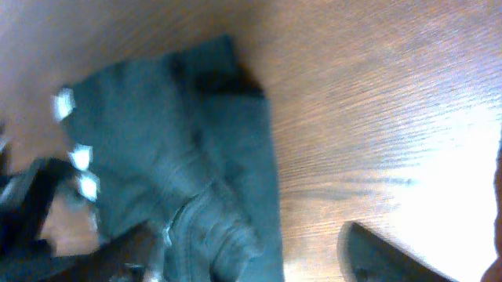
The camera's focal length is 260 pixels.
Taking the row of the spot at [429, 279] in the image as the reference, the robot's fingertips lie above it.
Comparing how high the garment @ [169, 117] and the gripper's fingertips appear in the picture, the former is higher.
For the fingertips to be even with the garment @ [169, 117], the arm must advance 4.9 in.
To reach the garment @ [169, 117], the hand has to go left.
